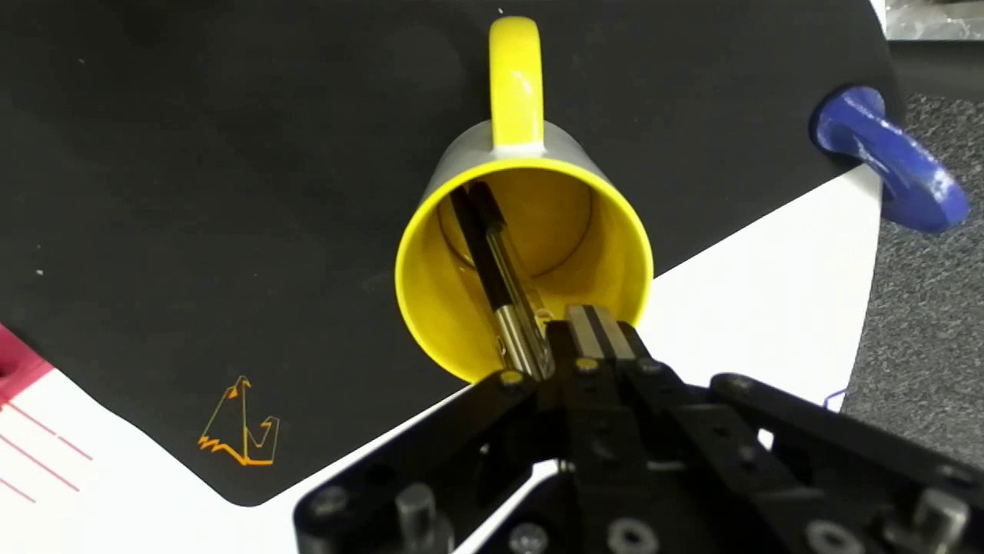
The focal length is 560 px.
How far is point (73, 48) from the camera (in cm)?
24.9
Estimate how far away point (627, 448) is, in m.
0.093
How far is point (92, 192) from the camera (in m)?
0.277
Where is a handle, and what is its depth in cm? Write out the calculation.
Location: (516, 85)
Edges: (489, 84), (542, 83)
Span in pixels = √((542 − 489)² + (84 − 83)²) = 53 px
Physical span ≈ 1.6 cm
Distance = focal length × physical span ÷ span in pixels = 560 × 1.6 ÷ 53 = 16.9 cm
